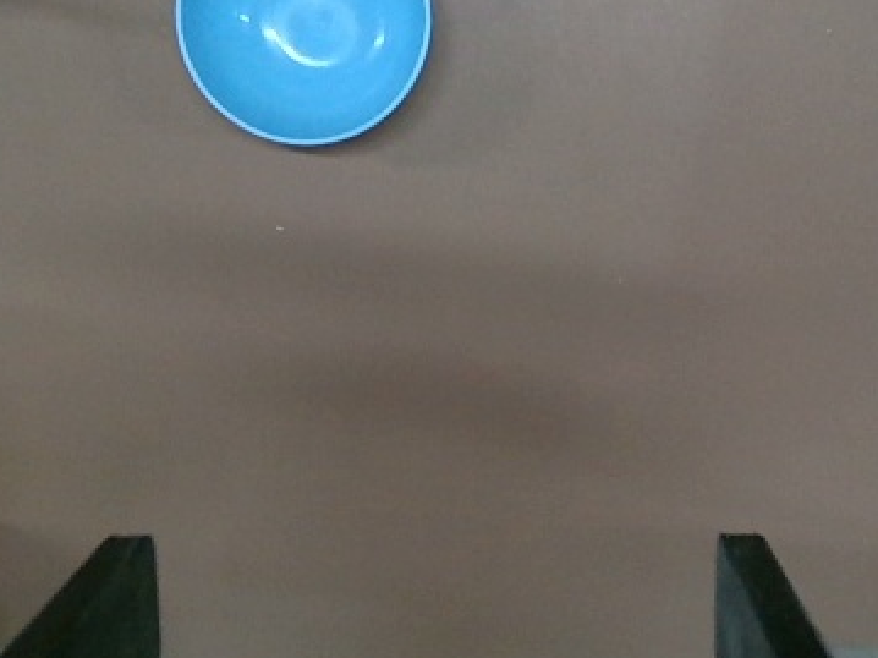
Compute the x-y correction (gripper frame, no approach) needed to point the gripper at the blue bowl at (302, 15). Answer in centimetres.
10.2 cm left; 13.2 cm up
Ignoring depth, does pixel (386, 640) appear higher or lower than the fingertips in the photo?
lower
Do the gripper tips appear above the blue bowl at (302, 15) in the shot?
no
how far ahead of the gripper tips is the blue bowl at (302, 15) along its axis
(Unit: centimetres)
38.6 cm
